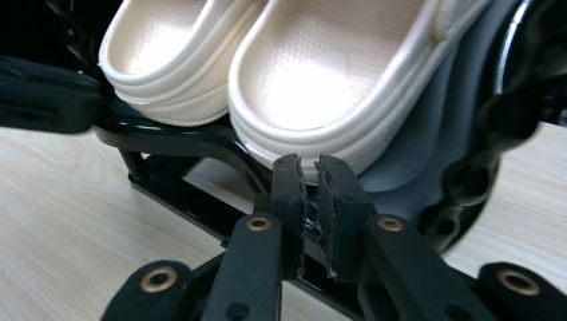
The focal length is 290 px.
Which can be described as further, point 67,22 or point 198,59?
point 67,22

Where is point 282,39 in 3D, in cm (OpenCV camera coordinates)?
(0.0, -6.5, 15.7)

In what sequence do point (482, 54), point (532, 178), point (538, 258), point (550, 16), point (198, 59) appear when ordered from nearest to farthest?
point (550, 16), point (198, 59), point (482, 54), point (538, 258), point (532, 178)

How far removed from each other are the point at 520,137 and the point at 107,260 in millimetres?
281

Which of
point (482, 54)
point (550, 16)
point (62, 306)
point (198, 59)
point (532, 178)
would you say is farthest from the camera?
point (532, 178)

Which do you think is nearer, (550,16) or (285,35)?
(550,16)

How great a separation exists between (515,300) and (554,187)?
1.148 feet

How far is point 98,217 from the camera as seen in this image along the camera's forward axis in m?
0.271

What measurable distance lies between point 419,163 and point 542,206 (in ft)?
0.739

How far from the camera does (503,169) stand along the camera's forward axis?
0.321 metres

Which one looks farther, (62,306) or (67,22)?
(62,306)

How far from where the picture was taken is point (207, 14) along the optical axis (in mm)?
148

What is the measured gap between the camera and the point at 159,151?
0.644 feet

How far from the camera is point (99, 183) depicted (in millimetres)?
299

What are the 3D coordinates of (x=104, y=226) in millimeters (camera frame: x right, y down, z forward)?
(-163, 61, 264)

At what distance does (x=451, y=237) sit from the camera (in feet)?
0.413

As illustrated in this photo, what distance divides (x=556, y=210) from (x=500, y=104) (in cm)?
28.8

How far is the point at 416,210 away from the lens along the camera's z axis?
138 millimetres

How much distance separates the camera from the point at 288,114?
0.146 m

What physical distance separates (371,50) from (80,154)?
33.4 cm

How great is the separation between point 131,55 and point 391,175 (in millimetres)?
168

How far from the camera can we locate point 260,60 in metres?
0.152

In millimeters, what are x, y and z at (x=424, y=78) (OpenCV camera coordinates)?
(68, -39, 138)
